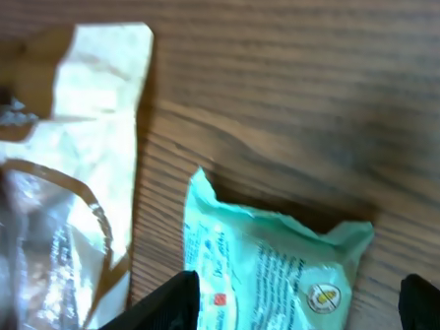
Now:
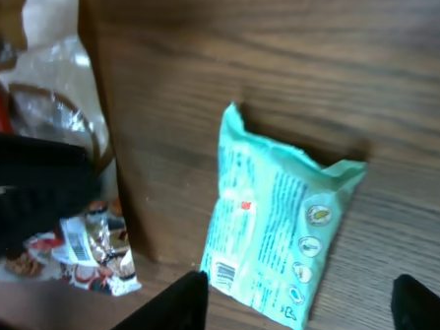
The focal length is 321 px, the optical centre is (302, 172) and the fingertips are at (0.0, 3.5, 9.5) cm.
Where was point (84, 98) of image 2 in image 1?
[113, 191]
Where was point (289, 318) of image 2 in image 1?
out of view
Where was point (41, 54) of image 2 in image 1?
[74, 129]
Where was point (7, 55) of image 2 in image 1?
[16, 117]
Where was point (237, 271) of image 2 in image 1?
out of view
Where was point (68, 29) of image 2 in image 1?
[123, 103]
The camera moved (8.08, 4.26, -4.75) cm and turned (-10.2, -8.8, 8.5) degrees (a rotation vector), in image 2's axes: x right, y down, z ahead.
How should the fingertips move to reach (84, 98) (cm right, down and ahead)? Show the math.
Same point in image 1: (113, 191)
Lens distortion: small
With the camera's turn undone = (113, 191) rotated by (10.2, 8.8, -8.5) degrees = (175, 157)
Parallax in x = 175 - 84 = 91 px
Pixels from centre = 175 - 302 = -127 px
Depth = (focal length * move right - pixels from centre * move ahead) / parallax = (321 * 8.08 - (-127) * (-4.75)) / 91 = (2593.68 - 603.25) / 91 = 1990.43 / 91 = 21.9 cm
Right of the camera: about -15.1 cm
Down from the camera: about -5.1 cm
From the fingertips = (right, down, depth) - fingertips = (-15.1, -5.1, 21.9) - (0.0, 3.5, 9.5) = (-15.1, -8.6, 12.4) cm
Between the fingers? no
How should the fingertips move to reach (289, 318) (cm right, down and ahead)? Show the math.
Same point in image 1: out of view, so can't triangulate
Depth: about 19.1 cm
Right of the camera = (x - centre x) * depth / focal length = (289 - 302) * 19.1 / 321 = -0.8 cm
Down from the camera = (y - centre y) * depth / focal length = (318 - 172) * 19.1 / 321 = 8.7 cm
From the fingertips = (right, down, depth) - fingertips = (-0.8, 8.7, 19.1) - (0.0, 3.5, 9.5) = (-0.8, 5.2, 9.6) cm
Between the fingers? no
